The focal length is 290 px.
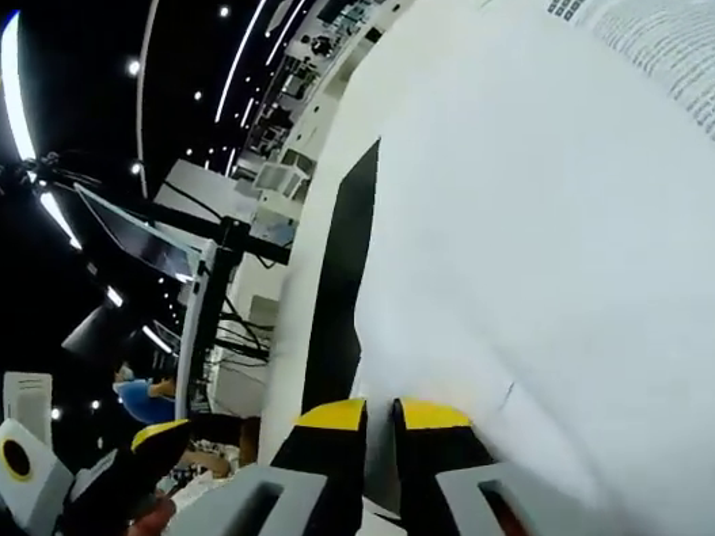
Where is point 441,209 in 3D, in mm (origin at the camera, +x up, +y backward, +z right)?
(31, -145, 44)

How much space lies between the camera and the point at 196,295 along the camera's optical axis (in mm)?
322

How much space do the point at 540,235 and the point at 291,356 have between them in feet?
0.937

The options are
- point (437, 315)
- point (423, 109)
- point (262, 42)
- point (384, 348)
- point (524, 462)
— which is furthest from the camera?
point (262, 42)

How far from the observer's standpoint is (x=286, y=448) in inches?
2.69

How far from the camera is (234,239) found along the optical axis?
0.472 m

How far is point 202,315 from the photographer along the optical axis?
0.336m

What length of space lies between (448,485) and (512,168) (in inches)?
4.67

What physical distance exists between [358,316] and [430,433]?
0.367ft

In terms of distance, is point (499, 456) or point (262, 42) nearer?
point (499, 456)

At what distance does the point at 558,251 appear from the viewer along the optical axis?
76 mm

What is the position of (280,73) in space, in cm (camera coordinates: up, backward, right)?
(361.3, -432.5, -149.5)

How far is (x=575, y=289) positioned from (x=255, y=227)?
4116 mm

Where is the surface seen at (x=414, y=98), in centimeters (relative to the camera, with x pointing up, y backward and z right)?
(17.0, -24.6, 5.4)

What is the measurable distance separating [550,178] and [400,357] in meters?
0.103

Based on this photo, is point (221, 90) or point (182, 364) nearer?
point (182, 364)

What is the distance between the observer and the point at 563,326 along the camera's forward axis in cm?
6.7

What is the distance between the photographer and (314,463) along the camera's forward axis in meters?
0.062

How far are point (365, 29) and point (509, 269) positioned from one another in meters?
2.479

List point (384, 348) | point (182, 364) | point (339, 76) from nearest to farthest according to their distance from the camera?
1. point (384, 348)
2. point (182, 364)
3. point (339, 76)

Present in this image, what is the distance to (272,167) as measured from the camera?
2882 mm

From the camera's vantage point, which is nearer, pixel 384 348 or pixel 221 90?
pixel 384 348

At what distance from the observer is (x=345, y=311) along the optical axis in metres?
0.216
